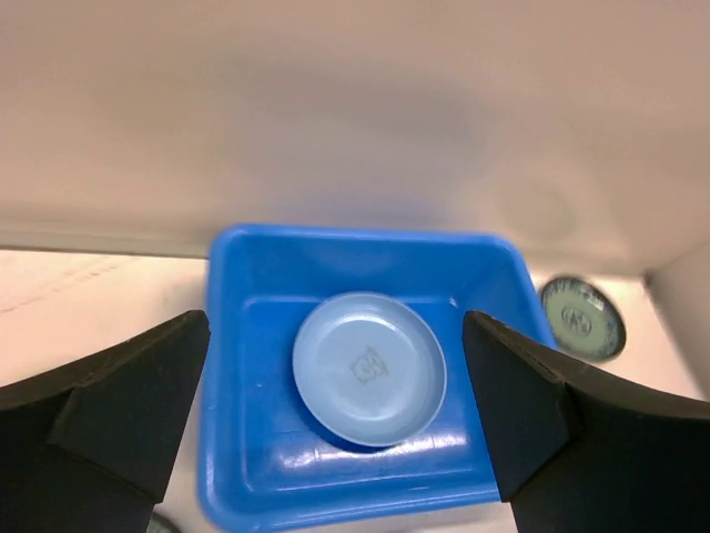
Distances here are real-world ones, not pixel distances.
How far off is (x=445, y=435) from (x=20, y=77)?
23.40 inches

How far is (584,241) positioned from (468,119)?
1.131 feet

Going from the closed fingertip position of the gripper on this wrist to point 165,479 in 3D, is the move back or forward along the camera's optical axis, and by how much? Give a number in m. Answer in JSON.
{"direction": "back", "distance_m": 0.032}

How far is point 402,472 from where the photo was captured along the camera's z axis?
0.514 m

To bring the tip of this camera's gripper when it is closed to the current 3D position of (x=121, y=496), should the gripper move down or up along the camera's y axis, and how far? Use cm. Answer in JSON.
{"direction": "down", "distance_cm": 3.3}

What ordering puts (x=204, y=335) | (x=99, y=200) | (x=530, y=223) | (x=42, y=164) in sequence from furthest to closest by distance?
(x=530, y=223)
(x=99, y=200)
(x=42, y=164)
(x=204, y=335)

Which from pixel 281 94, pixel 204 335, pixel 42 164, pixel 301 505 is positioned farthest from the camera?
pixel 42 164

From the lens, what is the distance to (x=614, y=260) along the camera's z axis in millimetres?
744

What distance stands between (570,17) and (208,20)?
0.317m

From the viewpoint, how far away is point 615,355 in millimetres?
699

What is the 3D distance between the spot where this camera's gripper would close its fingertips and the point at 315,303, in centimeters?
46.5

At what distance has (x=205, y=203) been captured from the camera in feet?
1.806

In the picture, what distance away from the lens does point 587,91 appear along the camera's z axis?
1.474 ft

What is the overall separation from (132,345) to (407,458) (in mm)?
480

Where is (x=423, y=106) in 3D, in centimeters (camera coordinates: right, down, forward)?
(6.8, -17.3, 45.0)

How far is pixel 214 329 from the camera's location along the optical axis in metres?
0.415

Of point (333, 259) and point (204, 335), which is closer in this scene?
point (204, 335)

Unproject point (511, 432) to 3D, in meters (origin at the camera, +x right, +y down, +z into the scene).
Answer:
(0.039, 0.040, 0.109)

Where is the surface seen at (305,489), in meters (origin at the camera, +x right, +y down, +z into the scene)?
(-0.057, 0.238, 0.474)

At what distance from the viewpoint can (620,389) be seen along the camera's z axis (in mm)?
82

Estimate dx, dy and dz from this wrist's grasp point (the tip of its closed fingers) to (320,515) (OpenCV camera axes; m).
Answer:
(-0.026, 0.187, 0.211)

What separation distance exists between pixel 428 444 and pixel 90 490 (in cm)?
50.8

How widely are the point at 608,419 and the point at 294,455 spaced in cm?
47.6

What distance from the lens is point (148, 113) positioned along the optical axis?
0.436 metres

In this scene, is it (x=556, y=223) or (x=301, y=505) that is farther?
(x=556, y=223)

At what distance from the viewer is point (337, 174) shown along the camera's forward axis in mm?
525

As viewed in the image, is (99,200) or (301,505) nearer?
(301,505)
